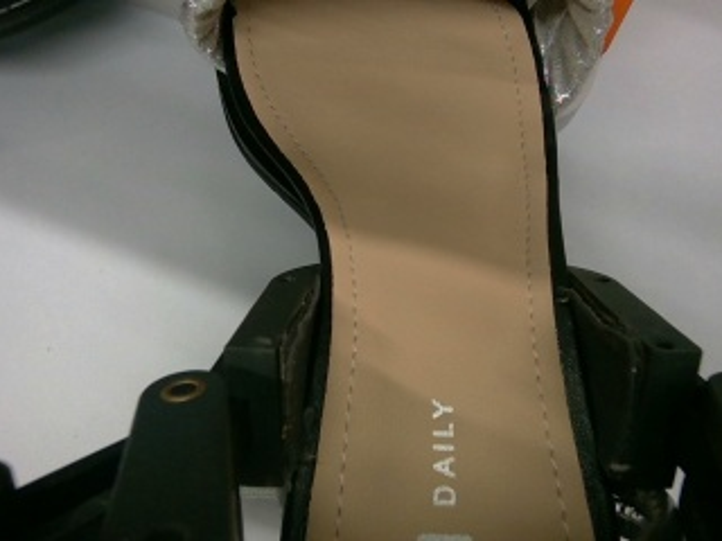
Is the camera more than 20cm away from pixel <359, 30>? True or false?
False

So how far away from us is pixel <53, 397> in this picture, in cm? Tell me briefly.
Pixel <53, 397> lies at roughly 14.0cm from the camera.

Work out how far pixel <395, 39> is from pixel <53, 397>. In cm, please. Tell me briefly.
The real-world distance between pixel <395, 39> and pixel <53, 397> is approximately 13.1cm.

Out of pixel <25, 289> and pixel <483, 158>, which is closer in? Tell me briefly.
From the camera's viewpoint, the closer of pixel <25, 289> and pixel <483, 158> is pixel <483, 158>.

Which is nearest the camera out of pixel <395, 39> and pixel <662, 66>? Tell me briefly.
Pixel <395, 39> and pixel <662, 66> differ in depth, and the closer of them is pixel <395, 39>.

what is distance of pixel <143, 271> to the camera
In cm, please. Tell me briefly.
In camera coordinates, pixel <143, 271> has a depth of 14.6cm.

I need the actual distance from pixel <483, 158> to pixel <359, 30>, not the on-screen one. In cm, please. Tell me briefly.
The distance of pixel <483, 158> from pixel <359, 30> is about 4.7cm.

